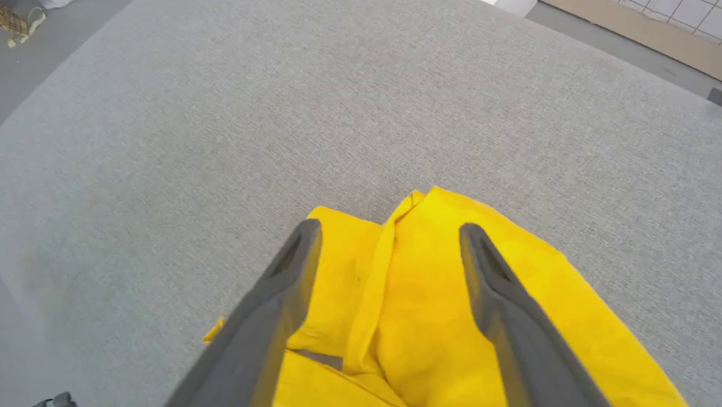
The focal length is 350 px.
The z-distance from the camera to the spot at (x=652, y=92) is 26.6 cm.
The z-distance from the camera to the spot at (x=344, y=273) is 22.0 cm.
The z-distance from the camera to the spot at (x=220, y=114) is 31.4 cm.
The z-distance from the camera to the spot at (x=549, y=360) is 6.2 cm.
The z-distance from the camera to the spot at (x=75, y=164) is 33.5 cm.
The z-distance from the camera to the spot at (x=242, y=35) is 35.0 cm.
